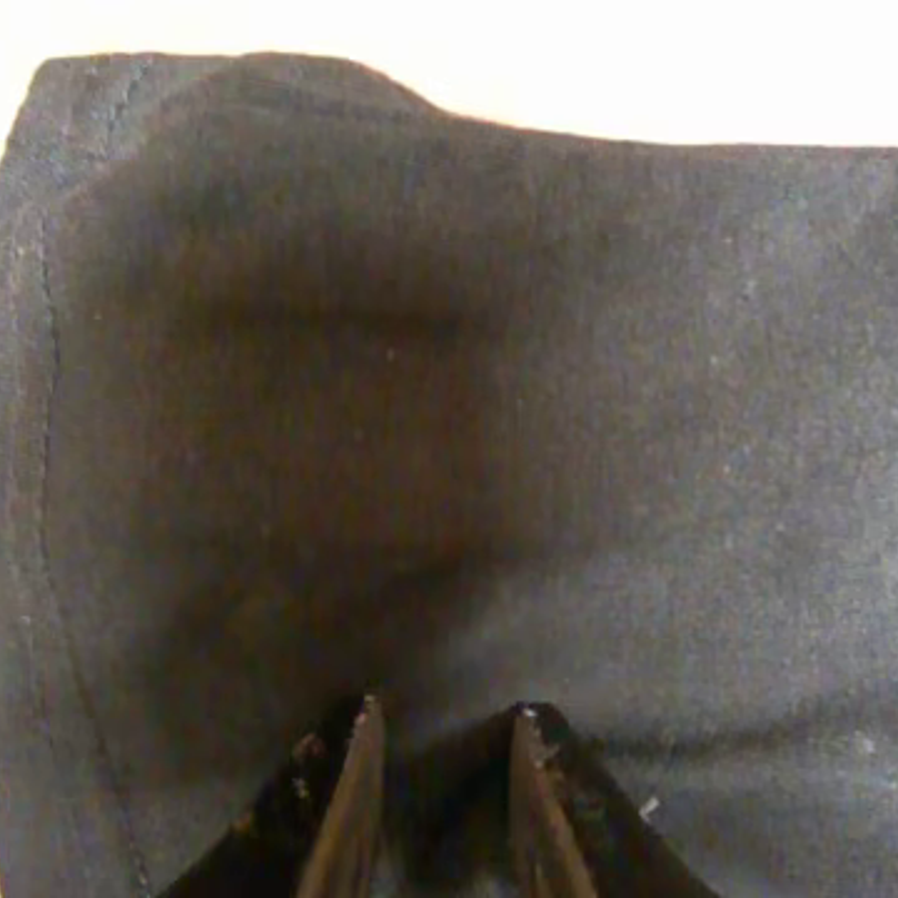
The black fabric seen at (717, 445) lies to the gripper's right.
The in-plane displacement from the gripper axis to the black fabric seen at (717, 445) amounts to 35 mm to the right and 27 mm up.
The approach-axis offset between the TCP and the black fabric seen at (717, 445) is 24 mm.
